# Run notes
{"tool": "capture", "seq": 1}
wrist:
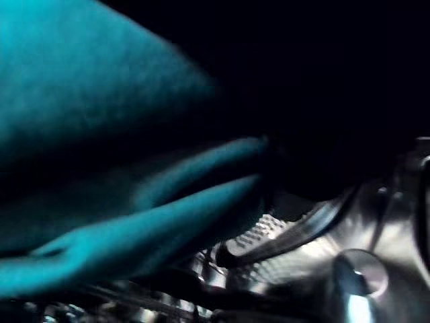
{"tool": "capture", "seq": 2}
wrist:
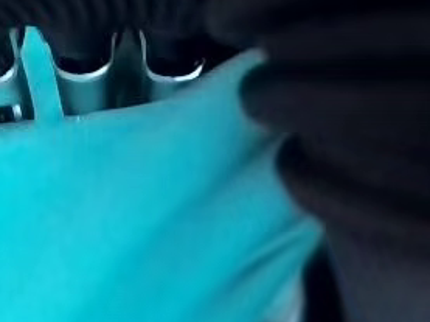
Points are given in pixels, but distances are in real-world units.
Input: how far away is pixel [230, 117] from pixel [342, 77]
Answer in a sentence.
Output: A string stretched from pixel [342, 77] to pixel [230, 117] would measure 3 cm.
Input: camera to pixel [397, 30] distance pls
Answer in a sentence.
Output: The depth of pixel [397, 30] is 5 cm.
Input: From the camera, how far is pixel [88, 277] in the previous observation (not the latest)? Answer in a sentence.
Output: Seen from the camera, pixel [88, 277] in the previous observation (not the latest) lies at a depth of 5 cm.
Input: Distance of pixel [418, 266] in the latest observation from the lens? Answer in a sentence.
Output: The distance between the camera and pixel [418, 266] in the latest observation comes out to 6 cm.
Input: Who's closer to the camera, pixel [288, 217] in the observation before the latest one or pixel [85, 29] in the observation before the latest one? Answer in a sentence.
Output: Depth-wise, of pixel [288, 217] in the observation before the latest one and pixel [85, 29] in the observation before the latest one, the nearer is pixel [85, 29] in the observation before the latest one.
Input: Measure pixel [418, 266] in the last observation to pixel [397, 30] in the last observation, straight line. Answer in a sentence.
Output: Pixel [397, 30] in the last observation lies at a distance from pixel [418, 266] in the last observation of about 3 cm.
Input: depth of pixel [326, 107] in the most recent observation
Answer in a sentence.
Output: The estimated depth of pixel [326, 107] in the most recent observation from the camera is 6 cm.
